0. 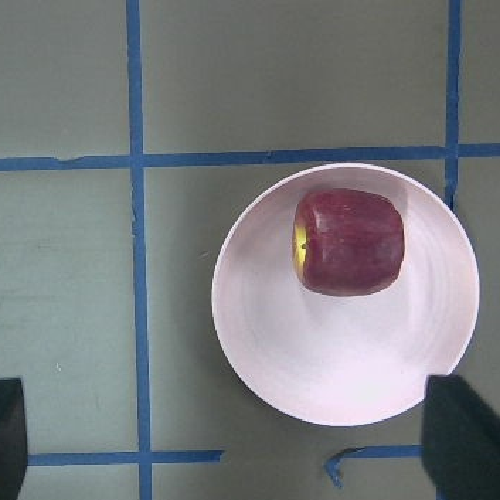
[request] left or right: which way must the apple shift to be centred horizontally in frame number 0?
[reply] left
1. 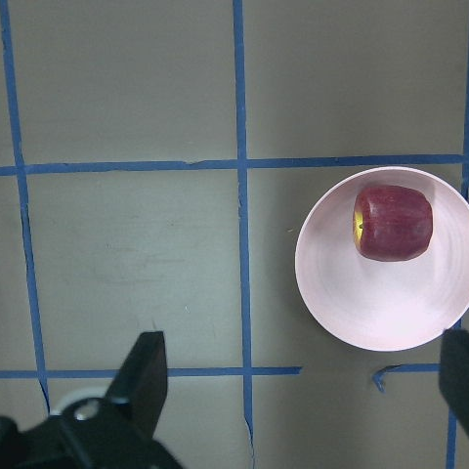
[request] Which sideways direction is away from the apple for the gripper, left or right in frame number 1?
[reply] left
